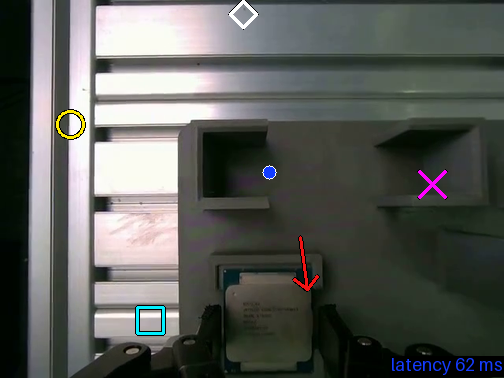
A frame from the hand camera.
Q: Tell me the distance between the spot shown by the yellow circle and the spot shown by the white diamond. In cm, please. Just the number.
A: 11.8
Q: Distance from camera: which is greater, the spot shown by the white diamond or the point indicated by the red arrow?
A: spot shown by the white diamond
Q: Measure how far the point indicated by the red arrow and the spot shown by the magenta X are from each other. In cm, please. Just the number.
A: 8.5
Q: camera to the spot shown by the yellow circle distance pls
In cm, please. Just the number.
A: 17.8
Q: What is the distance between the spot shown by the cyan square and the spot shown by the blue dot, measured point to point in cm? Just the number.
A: 10.6
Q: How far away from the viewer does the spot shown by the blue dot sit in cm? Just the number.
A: 17.1
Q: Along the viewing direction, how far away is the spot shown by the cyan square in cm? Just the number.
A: 17.5
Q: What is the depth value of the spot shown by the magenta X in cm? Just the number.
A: 16.2
